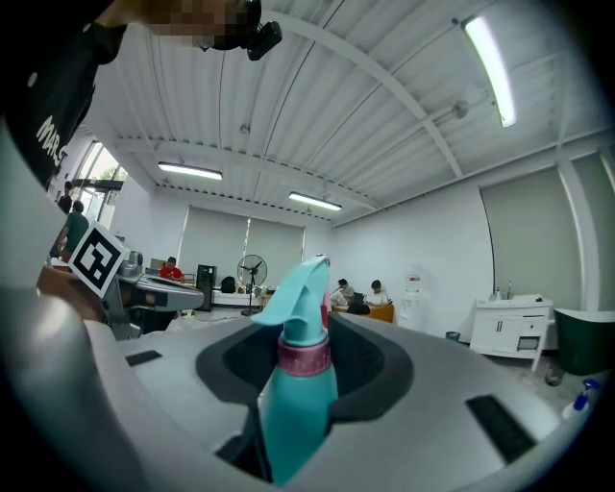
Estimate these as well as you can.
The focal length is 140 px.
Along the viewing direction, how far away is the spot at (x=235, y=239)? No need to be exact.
3.7 m

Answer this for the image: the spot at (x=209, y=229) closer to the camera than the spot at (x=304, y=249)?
Yes

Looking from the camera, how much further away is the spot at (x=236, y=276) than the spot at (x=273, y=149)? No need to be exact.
1.7 m

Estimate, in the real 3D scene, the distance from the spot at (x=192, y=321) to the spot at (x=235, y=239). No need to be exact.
2.3 m

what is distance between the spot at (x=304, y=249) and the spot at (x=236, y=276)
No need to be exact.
2.1 m

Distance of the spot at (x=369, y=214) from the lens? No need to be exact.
3.6 m

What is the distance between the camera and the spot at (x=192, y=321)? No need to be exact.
2.0 m

